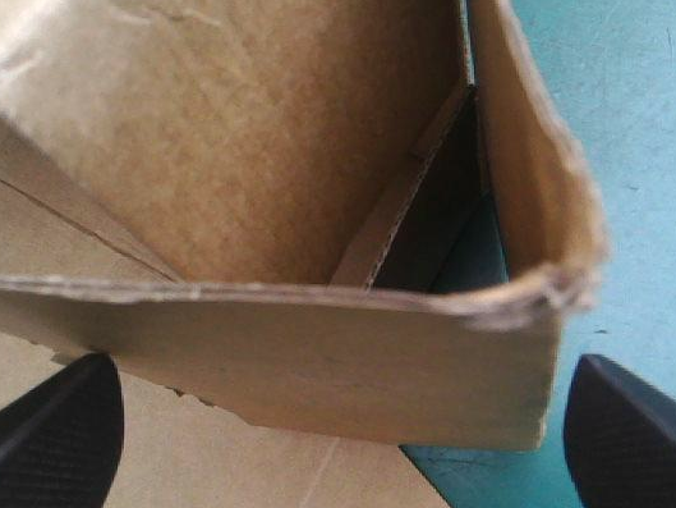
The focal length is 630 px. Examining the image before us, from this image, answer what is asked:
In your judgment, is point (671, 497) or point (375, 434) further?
point (375, 434)

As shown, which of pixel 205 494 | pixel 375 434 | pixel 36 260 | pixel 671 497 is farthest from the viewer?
pixel 36 260

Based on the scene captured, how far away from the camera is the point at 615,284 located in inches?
9.01

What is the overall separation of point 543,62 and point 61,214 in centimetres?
23.2

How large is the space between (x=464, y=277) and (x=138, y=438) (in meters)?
0.148

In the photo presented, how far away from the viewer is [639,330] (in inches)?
8.77

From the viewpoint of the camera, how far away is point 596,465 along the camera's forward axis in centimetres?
11.1

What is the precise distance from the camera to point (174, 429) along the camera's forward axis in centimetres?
25.9

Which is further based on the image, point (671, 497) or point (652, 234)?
point (652, 234)

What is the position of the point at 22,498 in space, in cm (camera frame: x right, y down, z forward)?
(-4.4, 3.4, 8.9)

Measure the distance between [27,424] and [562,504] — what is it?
182 mm

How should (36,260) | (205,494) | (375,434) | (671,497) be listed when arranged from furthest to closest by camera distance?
(36,260) → (205,494) → (375,434) → (671,497)

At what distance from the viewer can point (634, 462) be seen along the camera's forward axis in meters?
0.099

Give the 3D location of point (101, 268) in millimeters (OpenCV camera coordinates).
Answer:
(-109, 6, 291)

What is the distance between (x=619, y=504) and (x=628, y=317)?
0.135 meters

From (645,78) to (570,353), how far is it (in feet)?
0.366

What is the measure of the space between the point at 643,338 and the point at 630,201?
50 mm

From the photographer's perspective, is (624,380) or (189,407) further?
(189,407)

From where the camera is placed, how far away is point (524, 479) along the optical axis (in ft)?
0.724

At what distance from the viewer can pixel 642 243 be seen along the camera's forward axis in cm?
23.0

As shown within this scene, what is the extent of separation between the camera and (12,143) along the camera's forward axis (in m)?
0.331

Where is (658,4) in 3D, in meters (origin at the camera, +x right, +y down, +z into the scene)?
(0.128, -0.100, 0.253)

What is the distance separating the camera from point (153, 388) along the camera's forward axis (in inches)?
10.52
